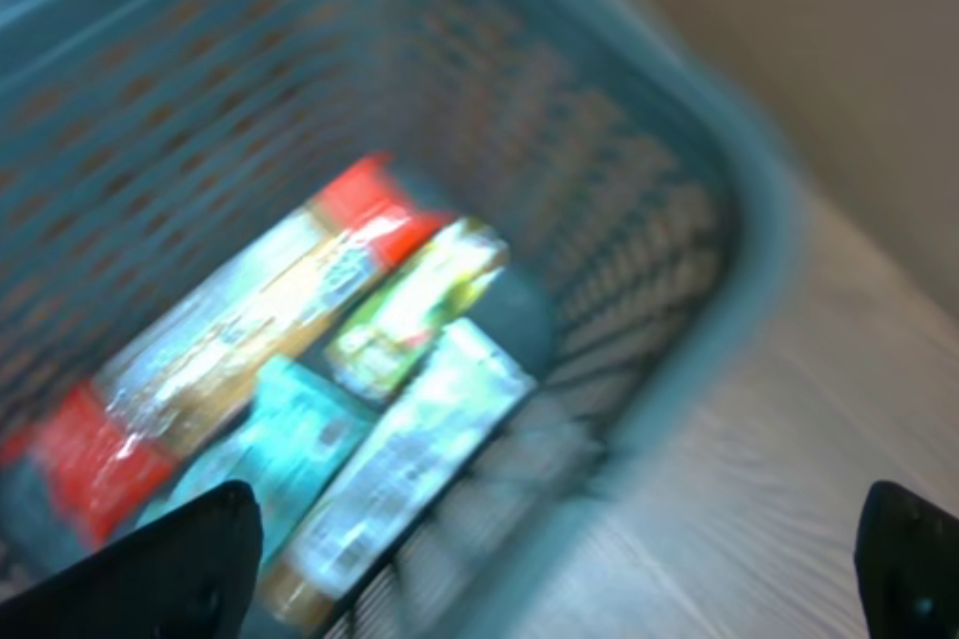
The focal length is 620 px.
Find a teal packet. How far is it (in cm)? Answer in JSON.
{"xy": [286, 451], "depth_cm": 40.4}
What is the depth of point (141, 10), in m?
0.27
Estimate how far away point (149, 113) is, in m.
0.31
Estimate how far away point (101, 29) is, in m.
0.26
